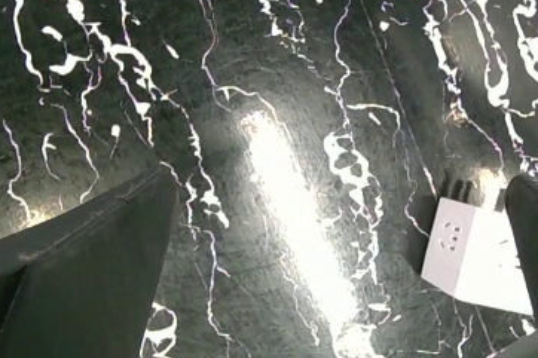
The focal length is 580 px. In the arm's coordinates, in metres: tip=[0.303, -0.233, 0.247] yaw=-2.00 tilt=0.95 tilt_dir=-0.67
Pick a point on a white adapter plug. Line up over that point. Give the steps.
White adapter plug: at (471, 263)
Going straight down, the gripper lands at: (231, 159)
Gap right in the image ≈ 0.142 m
Gap up in the image ≈ -0.063 m
Image right, in the arm's axes = (cos(yaw), sin(yaw)) = (cos(-2.00), sin(-2.00)) = (-0.416, -0.909)
Image up, in the arm's axes = (-sin(yaw), cos(yaw)) = (0.909, -0.416)
Move = gap right × image right + gap up × image up = 0.142 × (-0.416, -0.909) + (-0.063) × (0.909, -0.416) = (-0.116, -0.103) m
Goal = tip + move = (0.303, -0.233) + (-0.116, -0.103) = (0.187, -0.336) m
Length of the move = √((-0.116)² + (-0.103)²) = 0.155 m
Already lined up (within 0.02 m)? 0.155 ≥ 0.02, so no
